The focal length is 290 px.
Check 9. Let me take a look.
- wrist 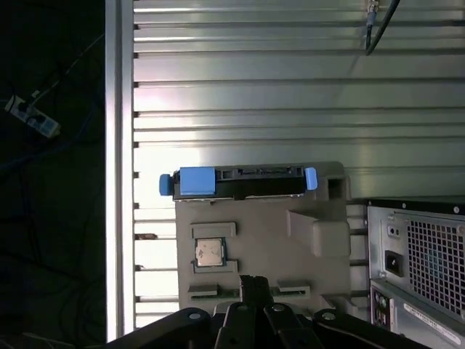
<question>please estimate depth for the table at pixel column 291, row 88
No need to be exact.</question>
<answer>Roughly 0.38 metres.</answer>
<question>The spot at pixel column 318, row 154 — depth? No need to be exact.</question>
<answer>Roughly 0.38 metres.</answer>
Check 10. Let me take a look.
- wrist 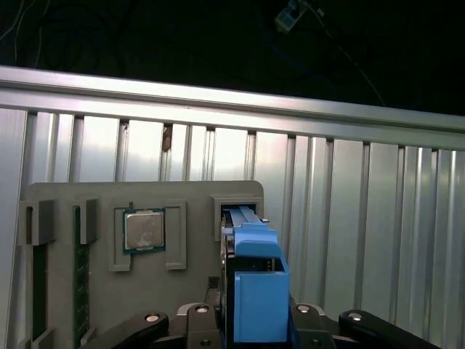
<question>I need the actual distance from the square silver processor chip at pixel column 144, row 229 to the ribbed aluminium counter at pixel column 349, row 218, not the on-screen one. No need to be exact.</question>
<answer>Roughly 0.20 metres.</answer>
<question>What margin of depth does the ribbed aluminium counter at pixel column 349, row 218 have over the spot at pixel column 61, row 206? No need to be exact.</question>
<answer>Roughly 0.05 metres.</answer>
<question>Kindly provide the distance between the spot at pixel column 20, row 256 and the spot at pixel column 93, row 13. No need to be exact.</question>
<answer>Roughly 1.10 metres.</answer>
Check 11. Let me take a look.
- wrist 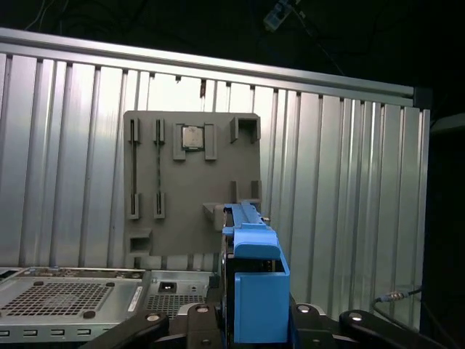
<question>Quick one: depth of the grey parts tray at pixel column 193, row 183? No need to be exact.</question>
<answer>Roughly 0.44 metres.</answer>
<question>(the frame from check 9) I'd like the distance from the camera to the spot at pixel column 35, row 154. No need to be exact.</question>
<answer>Roughly 1.14 metres.</answer>
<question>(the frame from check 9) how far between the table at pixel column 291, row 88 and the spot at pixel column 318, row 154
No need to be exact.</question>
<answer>Roughly 0.09 metres.</answer>
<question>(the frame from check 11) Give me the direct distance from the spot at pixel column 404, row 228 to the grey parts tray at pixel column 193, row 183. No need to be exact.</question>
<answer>Roughly 0.39 metres.</answer>
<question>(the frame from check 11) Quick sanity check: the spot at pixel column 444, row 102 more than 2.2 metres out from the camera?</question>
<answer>No.</answer>
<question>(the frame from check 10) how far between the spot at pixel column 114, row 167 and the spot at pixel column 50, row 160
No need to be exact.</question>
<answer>Roughly 0.06 metres.</answer>
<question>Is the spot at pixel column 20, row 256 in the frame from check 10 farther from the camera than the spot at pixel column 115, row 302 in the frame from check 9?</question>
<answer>No.</answer>
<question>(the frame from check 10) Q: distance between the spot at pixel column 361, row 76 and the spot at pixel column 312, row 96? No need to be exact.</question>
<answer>Roughly 0.23 metres.</answer>
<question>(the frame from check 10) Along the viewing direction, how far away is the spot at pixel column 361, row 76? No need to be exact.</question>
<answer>Roughly 1.18 metres.</answer>
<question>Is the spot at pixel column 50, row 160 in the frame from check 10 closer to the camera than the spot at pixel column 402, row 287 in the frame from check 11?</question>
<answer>Yes.</answer>
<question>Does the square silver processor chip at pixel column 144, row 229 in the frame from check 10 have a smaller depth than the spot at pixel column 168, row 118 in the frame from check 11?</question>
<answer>Yes.</answer>
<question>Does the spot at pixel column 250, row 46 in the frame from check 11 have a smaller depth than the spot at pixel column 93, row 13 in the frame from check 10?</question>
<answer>No.</answer>
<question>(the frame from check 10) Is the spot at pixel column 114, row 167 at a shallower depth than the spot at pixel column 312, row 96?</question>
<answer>Yes.</answer>
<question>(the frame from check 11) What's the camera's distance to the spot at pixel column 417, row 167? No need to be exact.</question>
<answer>Roughly 0.52 metres.</answer>
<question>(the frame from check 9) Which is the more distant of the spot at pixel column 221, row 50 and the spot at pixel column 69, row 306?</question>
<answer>The spot at pixel column 69, row 306.</answer>
